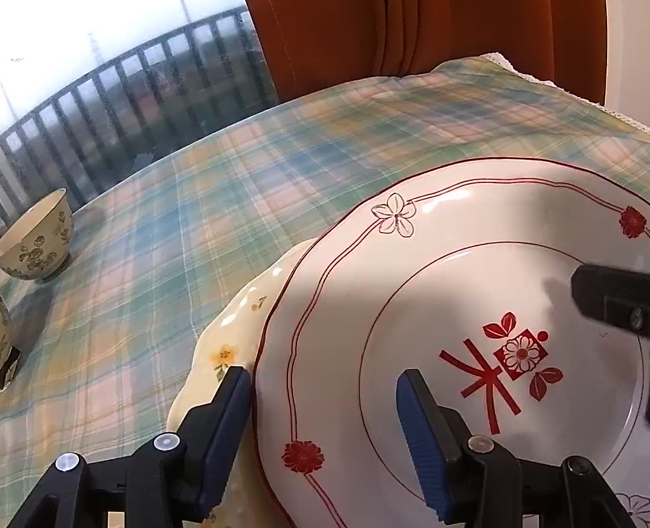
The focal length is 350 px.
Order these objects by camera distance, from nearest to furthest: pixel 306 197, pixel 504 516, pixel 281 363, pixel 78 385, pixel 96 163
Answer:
pixel 504 516, pixel 281 363, pixel 78 385, pixel 306 197, pixel 96 163

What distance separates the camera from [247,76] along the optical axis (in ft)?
1.924

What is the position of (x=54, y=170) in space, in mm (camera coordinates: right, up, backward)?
(-527, 191, -526)

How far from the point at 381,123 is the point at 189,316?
30.2 cm

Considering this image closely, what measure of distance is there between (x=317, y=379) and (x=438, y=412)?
0.149ft

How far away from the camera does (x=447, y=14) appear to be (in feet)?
1.441

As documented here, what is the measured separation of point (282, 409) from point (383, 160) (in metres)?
0.271

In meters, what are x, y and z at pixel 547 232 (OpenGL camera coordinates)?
(0.090, 0.014, -0.122)

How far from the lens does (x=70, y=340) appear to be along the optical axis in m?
0.238

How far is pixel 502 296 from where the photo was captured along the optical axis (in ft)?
0.420

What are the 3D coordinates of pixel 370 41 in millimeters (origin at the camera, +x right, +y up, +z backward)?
(69, 335, -453)

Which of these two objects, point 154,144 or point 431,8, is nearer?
point 431,8

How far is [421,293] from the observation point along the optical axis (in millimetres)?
133

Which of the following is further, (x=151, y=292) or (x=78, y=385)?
(x=151, y=292)

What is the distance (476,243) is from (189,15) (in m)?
0.621

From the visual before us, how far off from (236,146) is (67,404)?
356 mm

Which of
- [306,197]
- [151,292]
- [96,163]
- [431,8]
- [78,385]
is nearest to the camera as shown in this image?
[78,385]

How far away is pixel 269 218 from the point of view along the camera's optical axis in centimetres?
29.2

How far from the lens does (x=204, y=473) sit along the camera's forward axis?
0.201 feet

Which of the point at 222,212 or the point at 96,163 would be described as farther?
the point at 96,163

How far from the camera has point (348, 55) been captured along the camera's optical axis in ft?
1.548

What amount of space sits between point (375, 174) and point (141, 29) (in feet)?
1.683

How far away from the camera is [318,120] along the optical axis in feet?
1.426
